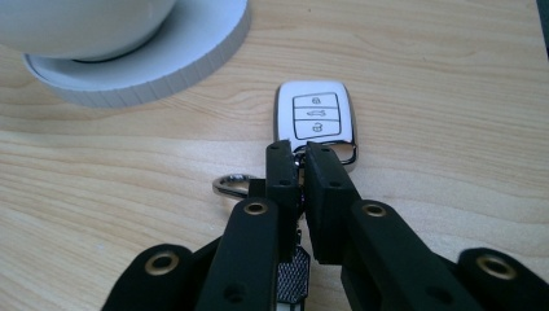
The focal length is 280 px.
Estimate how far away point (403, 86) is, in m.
0.170
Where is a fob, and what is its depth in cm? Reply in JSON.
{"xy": [313, 108], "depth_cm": 15.3}
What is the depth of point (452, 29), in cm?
19.4
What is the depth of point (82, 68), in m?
0.184
